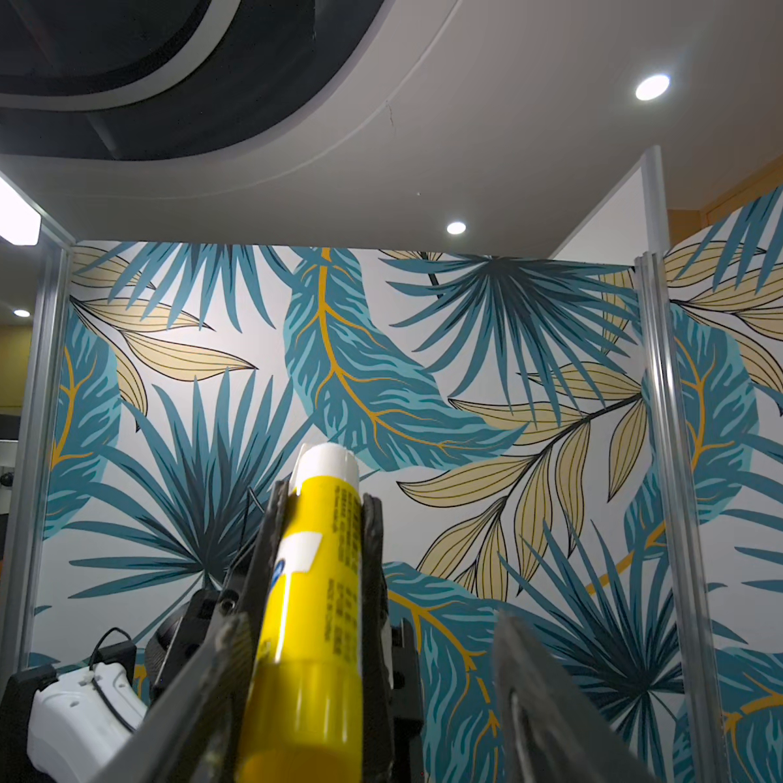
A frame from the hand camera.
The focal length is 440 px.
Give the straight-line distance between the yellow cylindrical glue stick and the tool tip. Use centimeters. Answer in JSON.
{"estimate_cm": 2.0}
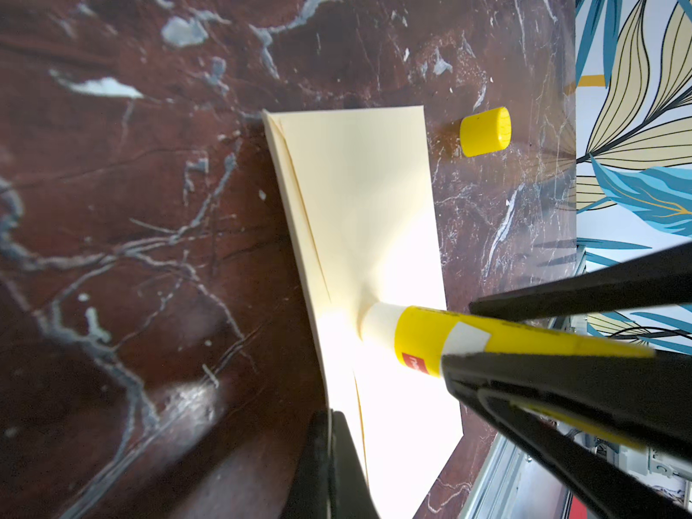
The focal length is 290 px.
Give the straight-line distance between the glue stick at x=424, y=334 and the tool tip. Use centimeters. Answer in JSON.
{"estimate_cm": 4.6}
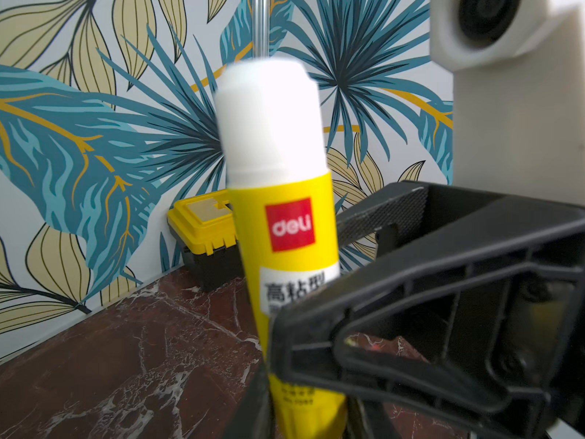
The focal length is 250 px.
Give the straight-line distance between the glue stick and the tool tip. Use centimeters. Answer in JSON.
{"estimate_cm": 8.6}
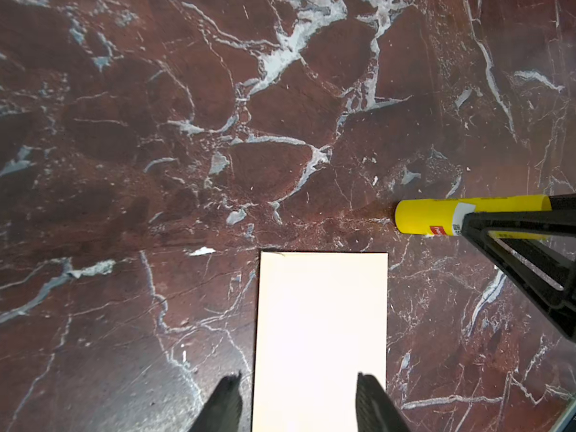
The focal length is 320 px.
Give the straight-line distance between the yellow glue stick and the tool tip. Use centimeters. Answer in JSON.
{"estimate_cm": 17.9}
